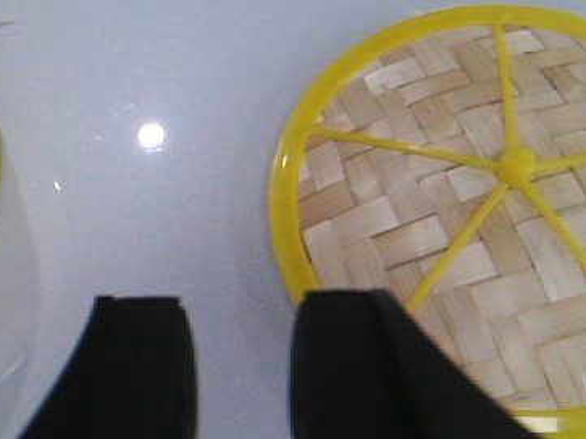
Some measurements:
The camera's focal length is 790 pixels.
estimated depth of point (343, 150)	15.3in
measured depth of point (564, 87)	15.3in
range to point (498, 250)	13.9in
point (186, 108) range from camera	17.1in
point (296, 217) distance from viewpoint	15.1in
3D dist point (564, 87) to point (344, 104)	4.1in
point (296, 217) distance from point (343, 150)	1.6in
